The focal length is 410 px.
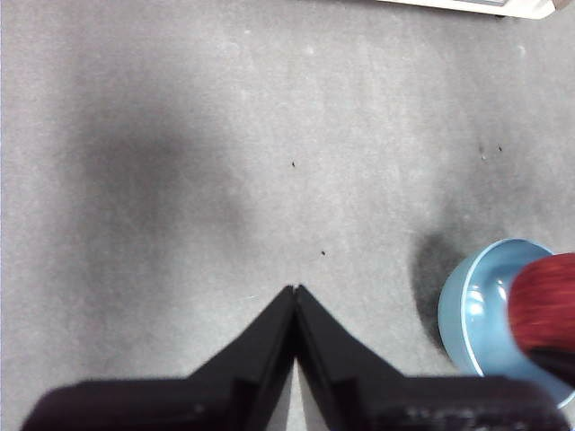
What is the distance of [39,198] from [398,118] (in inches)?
11.12

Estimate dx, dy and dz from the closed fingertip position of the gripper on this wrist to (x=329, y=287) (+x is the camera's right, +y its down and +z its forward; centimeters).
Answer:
(2.6, 2.7, 17.1)

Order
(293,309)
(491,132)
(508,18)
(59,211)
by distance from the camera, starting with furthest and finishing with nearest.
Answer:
1. (508,18)
2. (491,132)
3. (59,211)
4. (293,309)

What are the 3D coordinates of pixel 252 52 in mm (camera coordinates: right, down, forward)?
(-34, -131, 328)

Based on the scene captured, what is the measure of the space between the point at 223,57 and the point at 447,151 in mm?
213

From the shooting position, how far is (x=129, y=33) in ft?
0.977

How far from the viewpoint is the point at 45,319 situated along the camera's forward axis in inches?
9.43

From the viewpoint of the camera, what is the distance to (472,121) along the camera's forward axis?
39.2cm

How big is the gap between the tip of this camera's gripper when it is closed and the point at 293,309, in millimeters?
22

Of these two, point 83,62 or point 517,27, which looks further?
point 517,27

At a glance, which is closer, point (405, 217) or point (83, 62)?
point (83, 62)

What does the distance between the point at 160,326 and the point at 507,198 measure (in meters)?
0.322

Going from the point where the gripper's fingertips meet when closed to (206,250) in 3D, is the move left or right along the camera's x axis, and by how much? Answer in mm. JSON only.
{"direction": "left", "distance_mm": 60}

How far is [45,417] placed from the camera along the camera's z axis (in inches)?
2.06

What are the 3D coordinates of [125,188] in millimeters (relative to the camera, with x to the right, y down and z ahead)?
(-112, -19, 272)

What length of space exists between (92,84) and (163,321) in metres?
0.168

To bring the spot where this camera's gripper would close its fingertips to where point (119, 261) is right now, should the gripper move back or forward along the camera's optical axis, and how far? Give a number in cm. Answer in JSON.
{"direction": "forward", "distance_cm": 12.8}

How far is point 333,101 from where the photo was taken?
1.128 feet

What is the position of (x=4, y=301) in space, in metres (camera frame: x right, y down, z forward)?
(-0.166, 0.049, 0.235)

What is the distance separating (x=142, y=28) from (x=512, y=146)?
1.142 ft

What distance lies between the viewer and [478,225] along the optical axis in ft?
1.200

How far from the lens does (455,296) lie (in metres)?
0.286

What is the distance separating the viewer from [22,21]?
275mm

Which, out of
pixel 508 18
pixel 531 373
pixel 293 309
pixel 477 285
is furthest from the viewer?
pixel 508 18

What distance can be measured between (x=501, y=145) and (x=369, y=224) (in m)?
0.174

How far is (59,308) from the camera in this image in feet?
0.798

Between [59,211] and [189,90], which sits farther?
[189,90]
